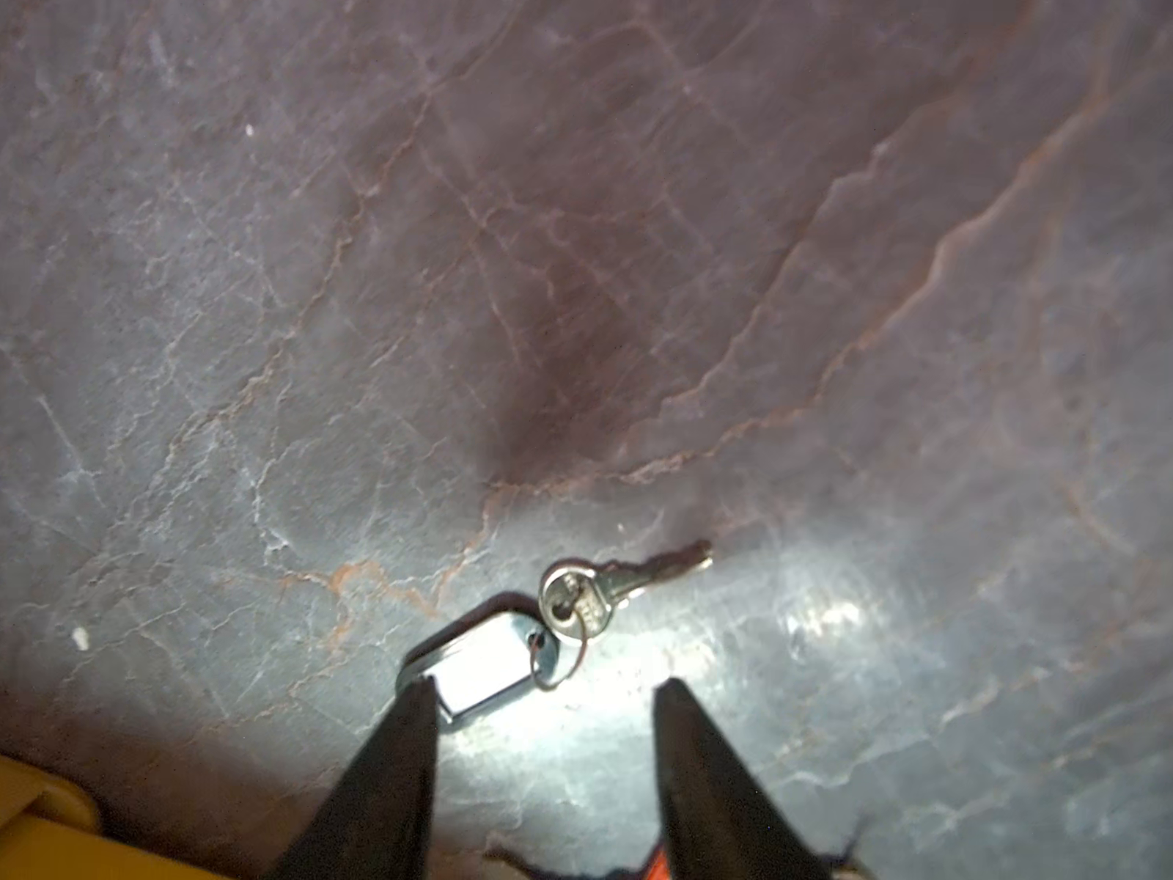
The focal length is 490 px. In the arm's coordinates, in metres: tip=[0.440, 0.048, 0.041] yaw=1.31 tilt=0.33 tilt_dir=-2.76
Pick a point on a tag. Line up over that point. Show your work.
Tag: at (482, 677)
Going straight down, the gripper lands at: (563, 629)
Error right in the image ~ -0.020 m
Error up in the image ~ -0.015 m
Image right, in the arm's axes = (cos(yaw), sin(yaw)) = (cos(1.31), sin(1.31)) = (0.258, 0.966)
Image up, in the arm's axes = (-sin(yaw), cos(yaw)) = (-0.966, 0.258)
Move = error right * image right + error up * image up = -0.020 * (0.258, 0.966) + (-0.015) * (-0.966, 0.258) = (0.009, -0.023) m
Target = tip + move = (0.440, 0.048) + (0.009, -0.023) = (0.449, 0.025) m
Distance to move = sqrt(0.009**2 + (-0.023)**2) = 0.025 m
Lined up before moving (within 0.02 m)? 0.025 >= 0.02, so no
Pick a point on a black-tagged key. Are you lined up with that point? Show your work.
Black-tagged key: at (559, 609)
Going straight down, the gripper lands at: (563, 629)
Error right in the image ~ 0.000 m
Error up in the image ~ 0.004 m
Image right, in the arm's axes = (cos(yaw), sin(yaw)) = (cos(1.31), sin(1.31)) = (0.258, 0.966)
Image up, in the arm's axes = (-sin(yaw), cos(yaw)) = (-0.966, 0.258)
Move = error right * image right + error up * image up = 0.000 * (0.258, 0.966) + 0.004 * (-0.966, 0.258) = (-0.004, 0.001) m
Target = tip + move = (0.440, 0.048) + (-0.004, 0.001) = (0.436, 0.049) m
Distance to move = sqrt((-0.004)**2 + 0.001**2) = 0.004 m
Lined up (within 0.02 m)? 0.004 < 0.02, so yes
